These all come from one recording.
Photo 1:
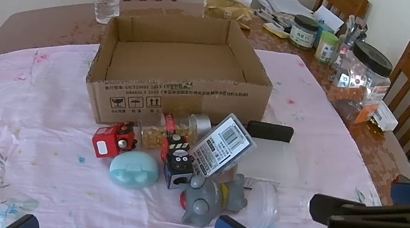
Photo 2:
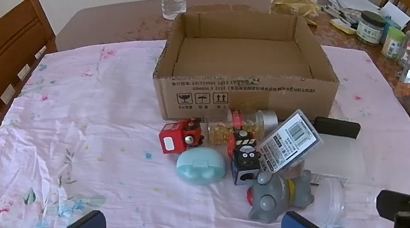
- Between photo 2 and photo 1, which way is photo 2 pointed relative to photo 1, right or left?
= left
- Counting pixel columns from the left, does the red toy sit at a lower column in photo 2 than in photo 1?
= no
